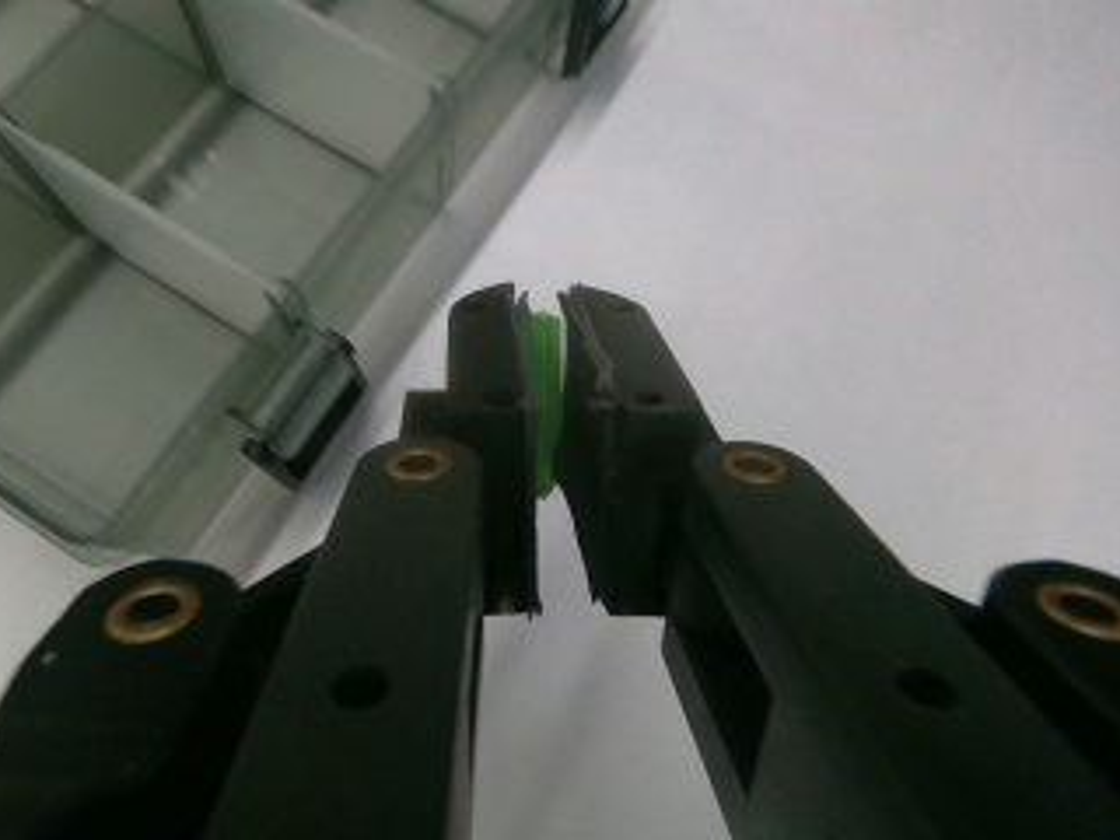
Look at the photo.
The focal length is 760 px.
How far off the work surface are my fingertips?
The drop is 2.2 inches.
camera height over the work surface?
The camera is at 6.2 inches.
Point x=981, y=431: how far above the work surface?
Its height is 0.0 inches.
